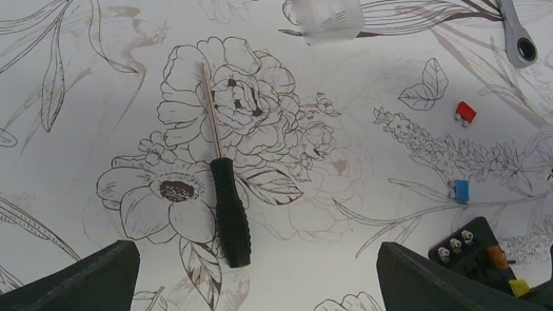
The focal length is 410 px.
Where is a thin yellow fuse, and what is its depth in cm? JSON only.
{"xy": [519, 287], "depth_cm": 31.7}
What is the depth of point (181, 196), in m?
0.28
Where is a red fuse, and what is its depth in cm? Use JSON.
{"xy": [466, 114], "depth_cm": 37.7}
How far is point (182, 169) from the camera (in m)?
0.28
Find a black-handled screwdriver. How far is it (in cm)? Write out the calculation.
Position in the image: (232, 219)
Endpoints: (204, 64), (240, 266)
Size in pixels = sqrt((240 - 204)**2 + (266 - 64)**2) = 205 px
True size ~ 14.8 cm
Depth = focal length * true size / size in pixels = 410 * 14.8 / 205 = 29.6 cm
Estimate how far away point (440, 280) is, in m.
0.10
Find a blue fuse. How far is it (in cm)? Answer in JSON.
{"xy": [461, 187], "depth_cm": 35.8}
